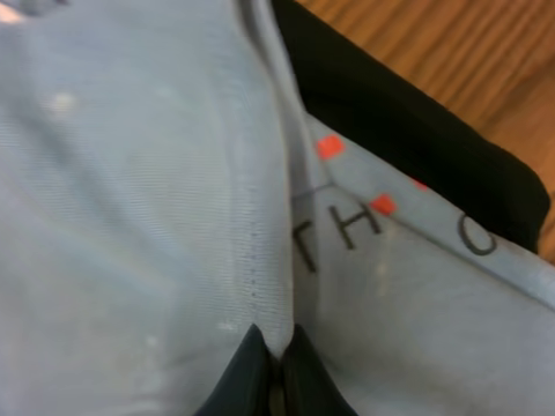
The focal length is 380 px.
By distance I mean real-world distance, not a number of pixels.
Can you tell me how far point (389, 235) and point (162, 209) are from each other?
76 millimetres

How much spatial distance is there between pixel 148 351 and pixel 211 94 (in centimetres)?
8.9

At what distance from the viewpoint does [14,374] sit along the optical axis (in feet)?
0.415

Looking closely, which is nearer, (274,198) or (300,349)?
(300,349)

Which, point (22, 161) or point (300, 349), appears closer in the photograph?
point (300, 349)

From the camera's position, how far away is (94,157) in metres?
0.128

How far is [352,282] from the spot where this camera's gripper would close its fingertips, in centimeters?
3.9

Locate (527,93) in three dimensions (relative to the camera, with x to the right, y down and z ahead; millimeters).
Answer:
(92, -42, 137)

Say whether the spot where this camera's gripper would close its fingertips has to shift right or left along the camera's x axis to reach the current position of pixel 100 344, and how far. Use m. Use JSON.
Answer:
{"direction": "left", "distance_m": 0.059}

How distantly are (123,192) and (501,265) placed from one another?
128 millimetres

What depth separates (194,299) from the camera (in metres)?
0.123

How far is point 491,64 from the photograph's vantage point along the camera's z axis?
0.456 ft

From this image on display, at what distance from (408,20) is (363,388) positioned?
0.134 m

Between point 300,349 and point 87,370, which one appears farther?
point 87,370

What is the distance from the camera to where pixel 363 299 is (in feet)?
0.402

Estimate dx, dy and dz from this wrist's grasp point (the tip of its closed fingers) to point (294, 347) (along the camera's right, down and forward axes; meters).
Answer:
(0.004, -0.006, -0.018)

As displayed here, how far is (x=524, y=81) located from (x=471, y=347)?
9.8cm

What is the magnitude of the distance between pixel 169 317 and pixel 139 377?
0.073ft

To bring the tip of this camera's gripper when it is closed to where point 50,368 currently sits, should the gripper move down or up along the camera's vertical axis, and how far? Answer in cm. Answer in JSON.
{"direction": "down", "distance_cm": 2.0}

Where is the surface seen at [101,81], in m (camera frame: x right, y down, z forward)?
(-0.062, -0.044, 0.130)

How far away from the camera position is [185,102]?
127 millimetres

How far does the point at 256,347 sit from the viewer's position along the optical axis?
77 millimetres

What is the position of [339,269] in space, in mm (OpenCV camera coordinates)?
(20, 20, 123)

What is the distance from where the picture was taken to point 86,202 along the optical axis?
128mm

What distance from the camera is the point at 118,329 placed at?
0.415 ft
